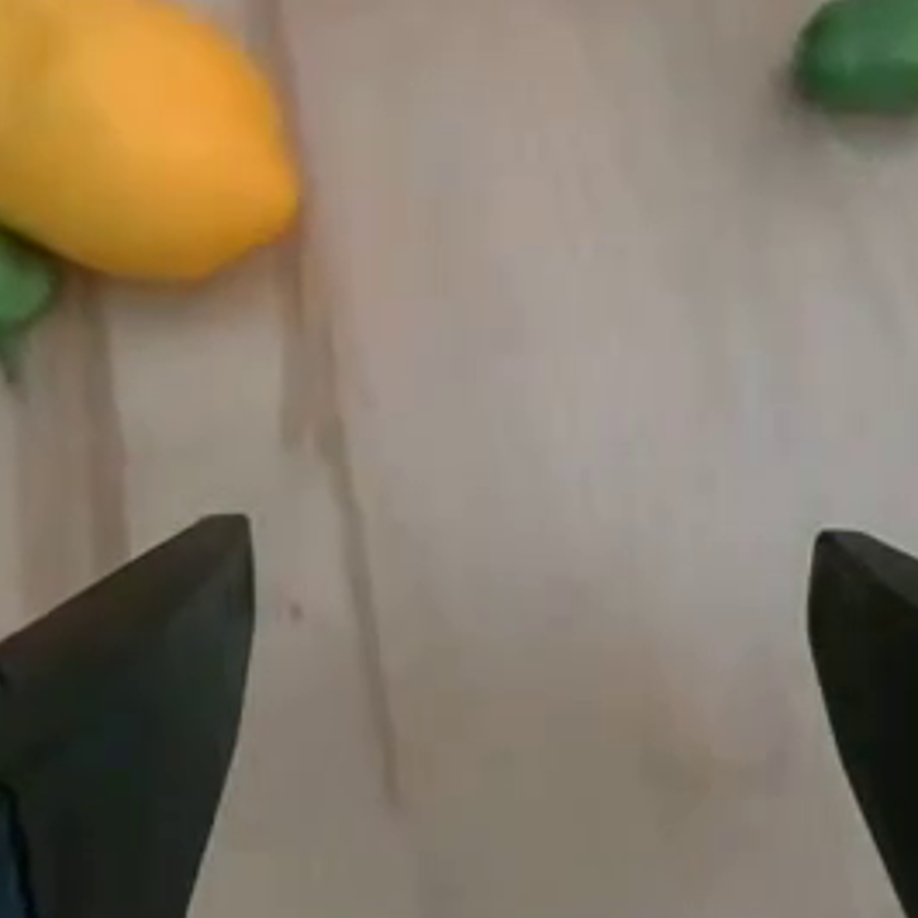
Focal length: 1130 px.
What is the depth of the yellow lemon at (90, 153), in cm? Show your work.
True span ≈ 5.1 cm
Edges: (42, 242), (172, 2)
Span in the image = sqrt((172 - 42)^2 + (242 - 2)^2) = 273 px
Distance = focal length * true span / span in the image = 1130 * 5.1 / 273 = 21.1 cm
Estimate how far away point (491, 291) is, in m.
0.239
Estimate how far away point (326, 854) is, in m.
0.216
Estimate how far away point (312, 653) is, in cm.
22.5
